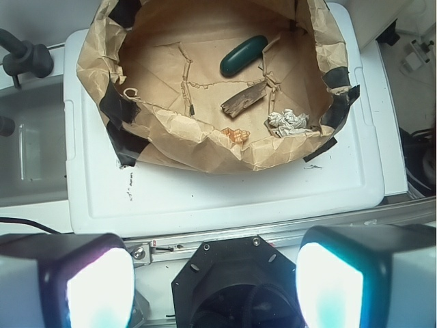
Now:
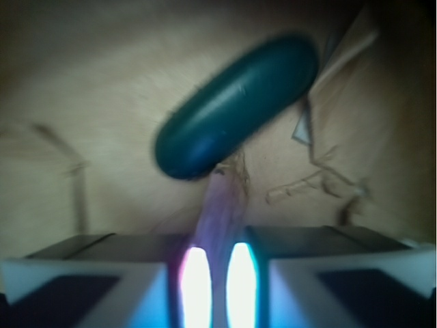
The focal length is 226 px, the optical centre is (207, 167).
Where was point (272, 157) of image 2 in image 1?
[251, 71]
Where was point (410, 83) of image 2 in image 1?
[300, 58]
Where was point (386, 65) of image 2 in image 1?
[292, 52]
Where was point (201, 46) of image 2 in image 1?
[239, 35]
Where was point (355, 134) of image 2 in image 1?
[278, 70]
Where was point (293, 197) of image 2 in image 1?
[255, 84]
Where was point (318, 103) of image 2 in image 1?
[267, 57]
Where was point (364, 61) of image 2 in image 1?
[285, 49]
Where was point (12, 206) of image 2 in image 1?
[166, 64]
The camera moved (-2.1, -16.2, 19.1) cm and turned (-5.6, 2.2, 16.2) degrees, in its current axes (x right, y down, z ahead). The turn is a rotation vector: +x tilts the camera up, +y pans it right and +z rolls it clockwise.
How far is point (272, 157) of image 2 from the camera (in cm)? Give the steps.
Same point in image 1: (251, 71)
Lens distortion: small
Without the rotation = (251, 71) rotated by (5.6, -2.2, -16.2) degrees = (211, 37)
Shift in y = 37 - 157 = -120 px
Pixels from centre = 37 - 167 = -130 px
Depth = (focal length * move down - pixels from centre * move ahead) / shift = (226 * (-16.2) - (-130) * 19.1) / (-120) = (-3661.2 - (-2483)) / (-120) = -1178.2 / (-120) = 9.8 cm
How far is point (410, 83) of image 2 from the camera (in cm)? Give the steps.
Same point in image 1: (300, 58)
Lens distortion: too large to triangulate
Estimated depth ≈ 8.4 cm
